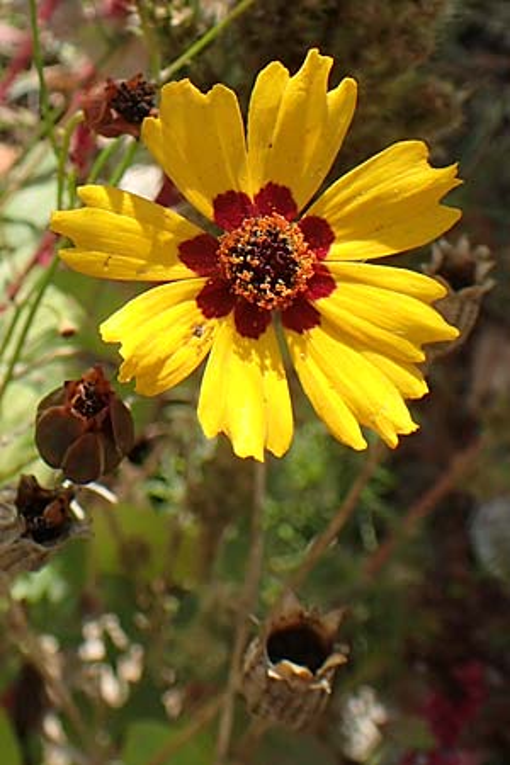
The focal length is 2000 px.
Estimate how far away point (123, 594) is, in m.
0.252
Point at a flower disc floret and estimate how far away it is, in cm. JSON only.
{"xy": [266, 260], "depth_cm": 17.8}
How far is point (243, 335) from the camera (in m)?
0.176
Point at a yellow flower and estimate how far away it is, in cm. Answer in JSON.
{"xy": [272, 260], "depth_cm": 17.8}
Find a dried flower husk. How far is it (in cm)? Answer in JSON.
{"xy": [293, 665], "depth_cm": 17.3}
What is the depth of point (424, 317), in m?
0.172
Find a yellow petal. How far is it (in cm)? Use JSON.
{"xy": [296, 126], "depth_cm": 17.3}
